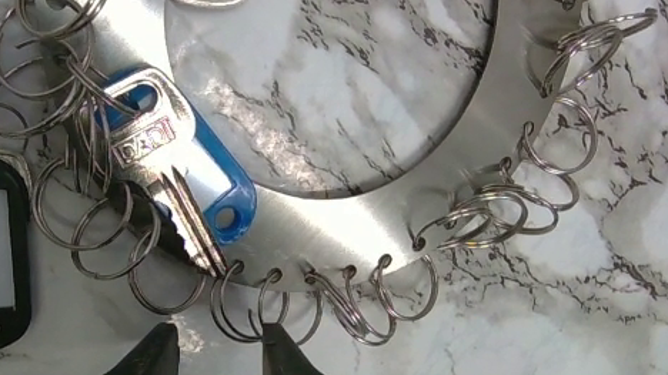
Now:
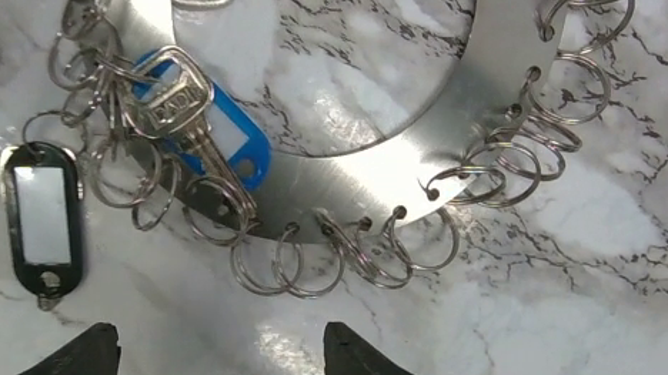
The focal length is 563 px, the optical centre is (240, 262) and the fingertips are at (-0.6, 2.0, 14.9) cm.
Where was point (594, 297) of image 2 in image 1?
[549, 315]
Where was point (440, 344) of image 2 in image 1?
[413, 364]
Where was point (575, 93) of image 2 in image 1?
[569, 119]
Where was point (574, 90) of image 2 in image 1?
[568, 116]
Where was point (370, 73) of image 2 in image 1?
[387, 79]
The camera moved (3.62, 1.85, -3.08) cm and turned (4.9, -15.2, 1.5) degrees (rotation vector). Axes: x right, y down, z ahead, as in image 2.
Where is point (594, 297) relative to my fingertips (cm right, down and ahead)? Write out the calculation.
Same point in image 1: (549, 315)
Lens distortion: small
With the camera's turn undone = (549, 315) rotated by (-4.9, 15.2, -1.5) degrees = (792, 369)
Parallax in x = 792 − 594 = 198 px
Pixels from centre = 792 − 240 = 552 px
Depth = (focal length × move right − pixels from centre × move ahead) / parallax = (563 × 3.62 − 552 × (-3.08)) / 198 = (2038.06 − (-1700.16)) / 198 = 3738.22 / 198 = 18.9 cm
Right of the camera = (x − centre x) × depth / focal length = (594 − 240) × 18.9 / 563 = 11.9 cm
Down from the camera = (y − centre y) × depth / focal length = (297 − 262) × 18.9 / 563 = 1.2 cm
Offset = (right, down, depth) − fingertips = (11.9, 1.2, 18.9) − (-0.6, 2.0, 14.9) = (12.5, -0.8, 4.0) cm
Would the fingertips close on that exact spot? no
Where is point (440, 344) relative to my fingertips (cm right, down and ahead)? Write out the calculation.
Same point in image 1: (413, 364)
Lens distortion: small
With the camera's turn undone = (413, 364) rotated by (-4.9, 15.2, -1.5) degrees = (606, 425)
Parallax in x = 606 − 440 = 166 px
Pixels from centre = 606 − 240 = 366 px
Depth = (focal length × move right − pixels from centre × move ahead) / parallax = (563 × 3.62 − 366 × (-3.08)) / 166 = (2038.06 − (-1127.28)) / 166 = 3165.34 / 166 = 19.1 cm
Right of the camera = (x − centre x) × depth / focal length = (440 − 240) × 19.1 / 563 = 6.8 cm
Down from the camera = (y − centre y) × depth / focal length = (344 − 262) × 19.1 / 563 = 2.8 cm
Offset = (right, down, depth) − fingertips = (6.8, 2.8, 19.1) − (-0.6, 2.0, 14.9) = (7.4, 0.8, 4.2) cm
Would the fingertips close on that exact spot? no
